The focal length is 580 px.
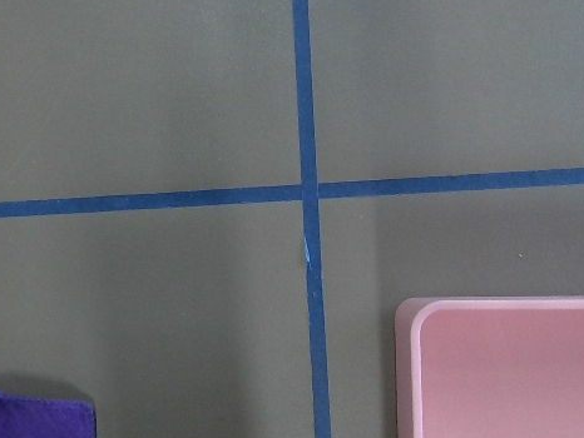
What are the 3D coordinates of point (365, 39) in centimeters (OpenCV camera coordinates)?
(4.7, -11.5, 37.1)

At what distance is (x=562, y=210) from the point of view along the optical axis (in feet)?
1.20

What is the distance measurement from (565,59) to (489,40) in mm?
49

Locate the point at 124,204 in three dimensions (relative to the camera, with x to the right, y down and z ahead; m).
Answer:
(-0.108, -0.009, 0.371)

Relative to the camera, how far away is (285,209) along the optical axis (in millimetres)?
369

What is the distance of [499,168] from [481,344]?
11.0cm

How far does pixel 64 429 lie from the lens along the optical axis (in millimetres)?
360

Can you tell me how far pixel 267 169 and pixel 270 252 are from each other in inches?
2.08

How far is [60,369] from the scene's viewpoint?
1.213ft

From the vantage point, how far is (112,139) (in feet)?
1.22

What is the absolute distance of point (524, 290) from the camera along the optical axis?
364mm

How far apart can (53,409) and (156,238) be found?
12.4 cm

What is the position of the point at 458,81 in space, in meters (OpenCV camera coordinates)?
(0.105, -0.087, 0.370)

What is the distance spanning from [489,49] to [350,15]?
0.297 feet

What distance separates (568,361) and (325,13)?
0.26 meters

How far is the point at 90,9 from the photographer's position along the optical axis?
375 millimetres

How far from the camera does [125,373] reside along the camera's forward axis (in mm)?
368

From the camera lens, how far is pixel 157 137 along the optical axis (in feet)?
1.22
